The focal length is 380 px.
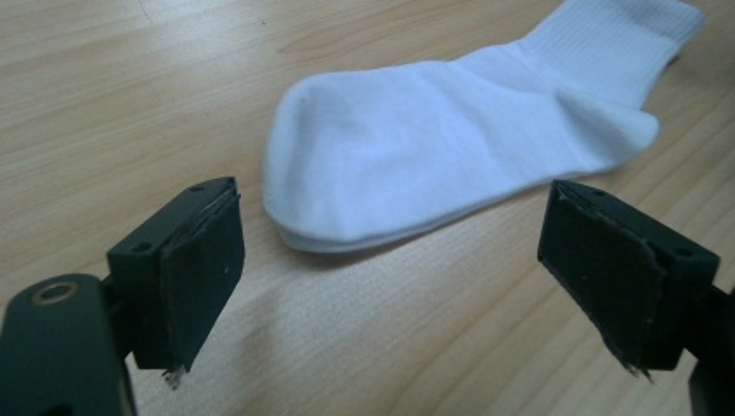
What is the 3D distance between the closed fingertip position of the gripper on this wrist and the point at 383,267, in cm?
4.1

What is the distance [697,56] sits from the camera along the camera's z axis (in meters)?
0.244

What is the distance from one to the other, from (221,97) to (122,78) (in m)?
0.046

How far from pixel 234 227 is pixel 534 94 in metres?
0.163

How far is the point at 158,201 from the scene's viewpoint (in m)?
0.147

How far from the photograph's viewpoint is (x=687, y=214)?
0.180 meters

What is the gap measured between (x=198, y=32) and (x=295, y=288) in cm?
14.7

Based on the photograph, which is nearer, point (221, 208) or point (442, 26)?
point (221, 208)

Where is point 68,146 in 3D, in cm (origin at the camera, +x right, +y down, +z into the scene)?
(-12.3, -2.5, 15.3)

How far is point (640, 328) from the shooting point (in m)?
0.071

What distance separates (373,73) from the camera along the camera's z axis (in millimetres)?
181

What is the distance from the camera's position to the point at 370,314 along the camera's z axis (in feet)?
0.451

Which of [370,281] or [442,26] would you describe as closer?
[370,281]

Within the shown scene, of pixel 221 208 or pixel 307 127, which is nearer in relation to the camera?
pixel 221 208

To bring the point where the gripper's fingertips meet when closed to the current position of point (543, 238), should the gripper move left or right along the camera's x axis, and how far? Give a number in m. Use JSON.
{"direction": "right", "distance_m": 0.038}

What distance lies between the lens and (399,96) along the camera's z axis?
179 mm

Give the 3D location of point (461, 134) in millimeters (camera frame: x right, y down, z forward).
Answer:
(43, -34, 173)

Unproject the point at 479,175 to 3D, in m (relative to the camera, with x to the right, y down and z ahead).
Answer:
(0.048, -0.014, 0.163)

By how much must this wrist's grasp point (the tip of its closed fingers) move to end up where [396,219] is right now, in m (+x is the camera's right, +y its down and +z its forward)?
(0.001, 0.002, 0.037)

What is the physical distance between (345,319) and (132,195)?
0.097 meters

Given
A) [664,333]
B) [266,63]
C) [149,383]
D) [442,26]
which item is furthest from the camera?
[442,26]

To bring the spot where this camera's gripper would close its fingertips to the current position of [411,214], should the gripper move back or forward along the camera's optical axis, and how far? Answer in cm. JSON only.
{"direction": "forward", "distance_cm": 3.9}

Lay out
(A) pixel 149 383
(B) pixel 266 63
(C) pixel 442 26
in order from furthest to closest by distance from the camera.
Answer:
(C) pixel 442 26 → (B) pixel 266 63 → (A) pixel 149 383

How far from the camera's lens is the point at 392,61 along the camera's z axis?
203mm

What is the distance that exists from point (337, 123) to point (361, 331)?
88 mm

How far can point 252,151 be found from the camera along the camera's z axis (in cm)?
16.4

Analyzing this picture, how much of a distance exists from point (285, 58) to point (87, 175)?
0.105 metres
